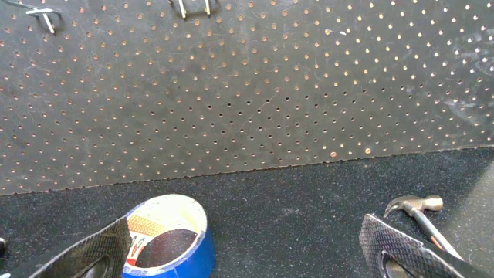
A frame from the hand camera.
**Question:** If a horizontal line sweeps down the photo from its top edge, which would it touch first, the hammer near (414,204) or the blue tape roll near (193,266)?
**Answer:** the hammer

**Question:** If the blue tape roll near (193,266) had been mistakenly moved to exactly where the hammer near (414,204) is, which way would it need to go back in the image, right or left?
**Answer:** left

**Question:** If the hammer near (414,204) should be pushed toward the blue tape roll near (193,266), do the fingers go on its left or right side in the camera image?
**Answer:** right

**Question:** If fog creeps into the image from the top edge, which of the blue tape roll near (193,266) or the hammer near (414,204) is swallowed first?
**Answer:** the hammer

